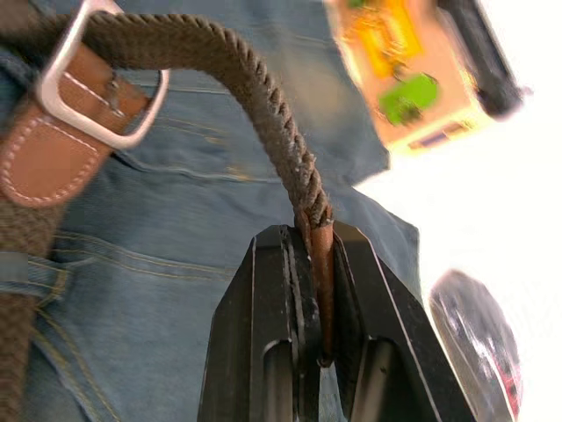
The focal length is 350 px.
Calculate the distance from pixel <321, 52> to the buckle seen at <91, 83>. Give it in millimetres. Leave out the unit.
392
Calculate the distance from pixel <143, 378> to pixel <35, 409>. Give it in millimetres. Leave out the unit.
50
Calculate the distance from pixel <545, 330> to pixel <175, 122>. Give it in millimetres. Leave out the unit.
569
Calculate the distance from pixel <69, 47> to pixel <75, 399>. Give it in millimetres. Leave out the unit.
136
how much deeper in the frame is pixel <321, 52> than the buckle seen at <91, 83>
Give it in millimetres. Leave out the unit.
333
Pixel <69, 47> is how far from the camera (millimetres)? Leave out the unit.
112
